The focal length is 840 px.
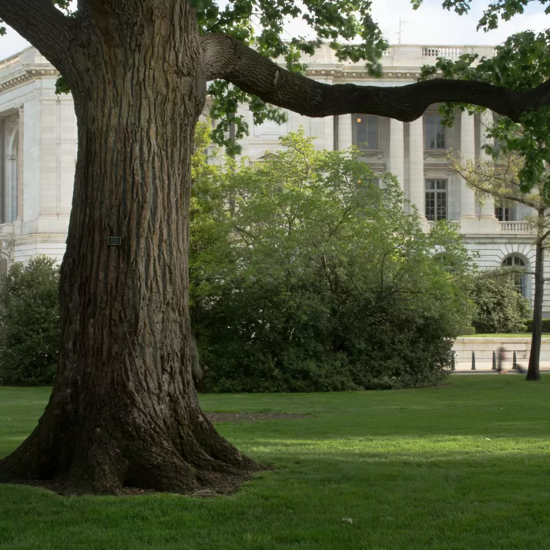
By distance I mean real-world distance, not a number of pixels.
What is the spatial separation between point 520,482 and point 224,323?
21535 mm

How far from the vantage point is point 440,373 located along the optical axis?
2902cm

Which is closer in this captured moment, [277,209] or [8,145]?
[277,209]

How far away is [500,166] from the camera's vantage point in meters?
31.7

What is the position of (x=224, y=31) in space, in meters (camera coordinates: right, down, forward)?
(-0.75, -3.66, 12.66)

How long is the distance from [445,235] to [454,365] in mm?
5099

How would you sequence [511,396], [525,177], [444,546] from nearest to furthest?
1. [444,546]
2. [525,177]
3. [511,396]

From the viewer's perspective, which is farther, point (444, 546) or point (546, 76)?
point (546, 76)

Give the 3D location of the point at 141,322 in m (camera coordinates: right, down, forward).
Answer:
(-1.16, 0.41, 7.30)

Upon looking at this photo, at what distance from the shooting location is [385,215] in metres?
28.3

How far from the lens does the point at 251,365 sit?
27.3 m

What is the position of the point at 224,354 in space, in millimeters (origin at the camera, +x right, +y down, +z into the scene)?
(-1655, 2620, 27781)

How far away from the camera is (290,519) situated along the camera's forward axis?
6.14 metres

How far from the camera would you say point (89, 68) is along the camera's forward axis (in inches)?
298

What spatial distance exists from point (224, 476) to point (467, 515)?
2.24 m

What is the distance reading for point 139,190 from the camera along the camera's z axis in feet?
24.6

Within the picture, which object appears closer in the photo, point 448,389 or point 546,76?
point 546,76

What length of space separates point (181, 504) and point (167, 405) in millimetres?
1104

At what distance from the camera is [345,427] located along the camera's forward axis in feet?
45.8

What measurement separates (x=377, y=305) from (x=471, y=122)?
39.1 metres

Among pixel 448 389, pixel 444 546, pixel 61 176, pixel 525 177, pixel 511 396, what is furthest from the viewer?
pixel 61 176

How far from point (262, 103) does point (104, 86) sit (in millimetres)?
4895

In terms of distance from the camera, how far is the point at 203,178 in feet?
99.1
